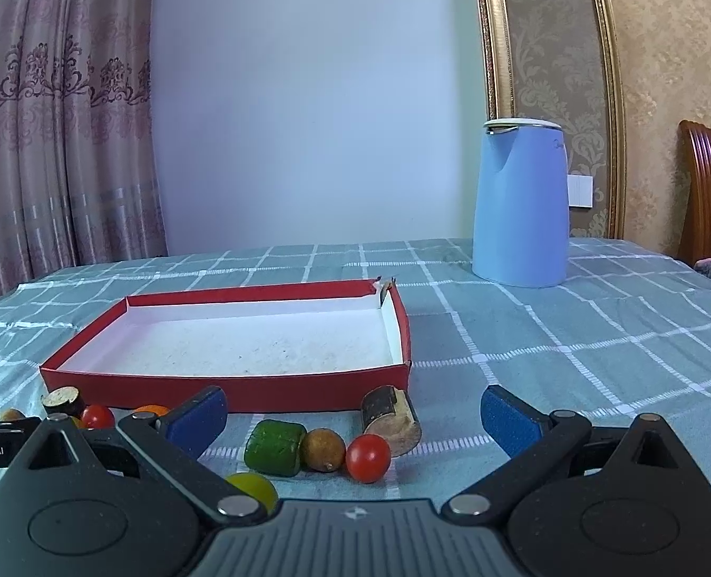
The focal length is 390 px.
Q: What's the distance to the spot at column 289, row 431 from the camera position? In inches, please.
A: 8 in or so.
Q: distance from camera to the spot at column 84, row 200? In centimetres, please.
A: Looks like 102 cm.
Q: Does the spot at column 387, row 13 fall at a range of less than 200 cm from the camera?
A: Yes
